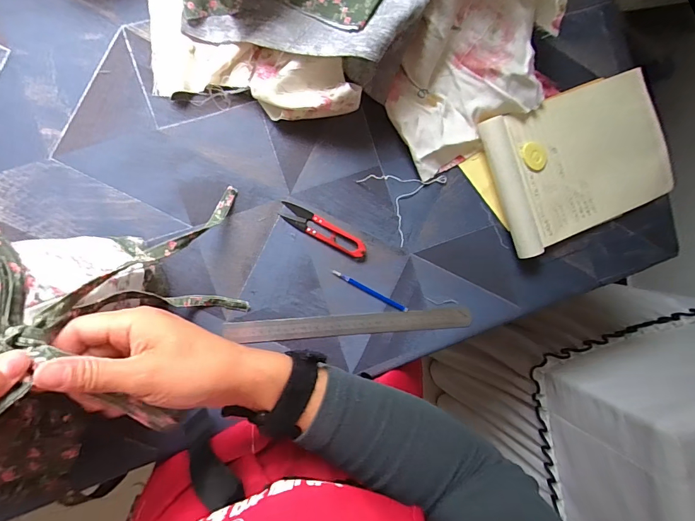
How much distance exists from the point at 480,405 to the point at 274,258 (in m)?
0.835

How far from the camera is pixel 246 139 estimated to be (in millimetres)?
488

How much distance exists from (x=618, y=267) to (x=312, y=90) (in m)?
0.485

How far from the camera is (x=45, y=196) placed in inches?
17.90

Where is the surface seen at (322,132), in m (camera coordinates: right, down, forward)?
(-0.031, -0.161, 0.497)

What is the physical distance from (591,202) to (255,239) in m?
0.462

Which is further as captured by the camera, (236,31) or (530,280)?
(530,280)

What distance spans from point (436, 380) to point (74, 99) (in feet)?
3.831

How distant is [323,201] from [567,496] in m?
0.788

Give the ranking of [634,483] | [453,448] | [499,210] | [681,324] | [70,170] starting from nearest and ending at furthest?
[453,448] → [70,170] → [499,210] → [634,483] → [681,324]

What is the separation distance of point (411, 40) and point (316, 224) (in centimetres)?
24.6

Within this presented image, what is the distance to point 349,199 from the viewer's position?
20.03 inches

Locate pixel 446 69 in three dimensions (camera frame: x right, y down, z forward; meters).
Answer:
(0.127, -0.246, 0.506)

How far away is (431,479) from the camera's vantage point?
0.298 meters

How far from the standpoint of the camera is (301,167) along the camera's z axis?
49.9cm

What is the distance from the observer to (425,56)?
1.569ft

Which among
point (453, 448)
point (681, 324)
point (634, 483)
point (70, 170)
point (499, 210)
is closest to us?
point (453, 448)

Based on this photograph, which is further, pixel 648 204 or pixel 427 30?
pixel 648 204

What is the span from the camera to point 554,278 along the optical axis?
550 mm

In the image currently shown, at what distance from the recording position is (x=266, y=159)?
49.3 cm

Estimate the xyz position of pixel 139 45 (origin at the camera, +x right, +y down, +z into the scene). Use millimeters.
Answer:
(-247, -255, 466)

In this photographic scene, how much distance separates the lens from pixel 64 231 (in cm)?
45.8
